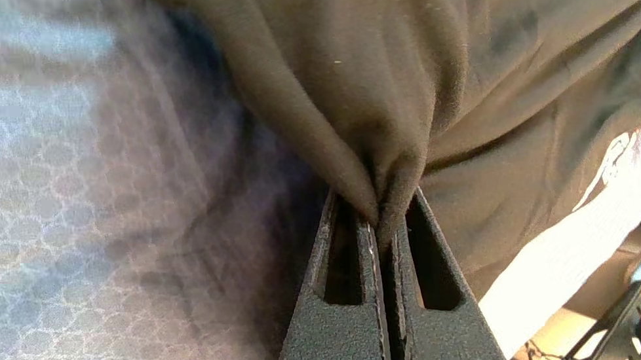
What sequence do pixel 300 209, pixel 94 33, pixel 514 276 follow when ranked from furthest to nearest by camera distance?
1. pixel 514 276
2. pixel 300 209
3. pixel 94 33

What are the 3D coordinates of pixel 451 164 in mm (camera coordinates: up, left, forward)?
(8, -67, 218)

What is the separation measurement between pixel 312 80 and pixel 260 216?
0.055 meters

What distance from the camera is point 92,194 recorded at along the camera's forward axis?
12.2 centimetres

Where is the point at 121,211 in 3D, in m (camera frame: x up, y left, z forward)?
(-0.009, 0.059, 0.127)

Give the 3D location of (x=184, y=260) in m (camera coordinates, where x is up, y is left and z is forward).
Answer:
(-0.027, 0.045, 0.141)

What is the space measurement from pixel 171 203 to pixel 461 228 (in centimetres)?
15.2

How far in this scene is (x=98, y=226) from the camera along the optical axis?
124 millimetres

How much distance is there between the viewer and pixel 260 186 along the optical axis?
15.5cm

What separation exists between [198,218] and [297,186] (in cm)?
4.1

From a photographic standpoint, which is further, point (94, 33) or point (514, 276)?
point (514, 276)

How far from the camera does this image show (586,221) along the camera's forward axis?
0.361 m

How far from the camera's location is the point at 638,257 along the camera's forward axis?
3.764 ft

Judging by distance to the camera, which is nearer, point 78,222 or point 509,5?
point 78,222

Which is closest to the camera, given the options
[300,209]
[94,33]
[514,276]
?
[94,33]

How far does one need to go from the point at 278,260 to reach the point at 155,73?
0.079 meters

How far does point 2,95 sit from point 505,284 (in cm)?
29.7

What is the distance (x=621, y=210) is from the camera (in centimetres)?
41.3

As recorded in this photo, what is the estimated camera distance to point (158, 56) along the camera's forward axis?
129mm

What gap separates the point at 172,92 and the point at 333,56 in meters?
0.050

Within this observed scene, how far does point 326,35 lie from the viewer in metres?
0.130

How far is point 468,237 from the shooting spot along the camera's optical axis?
0.751 feet

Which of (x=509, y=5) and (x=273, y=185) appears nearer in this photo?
(x=273, y=185)
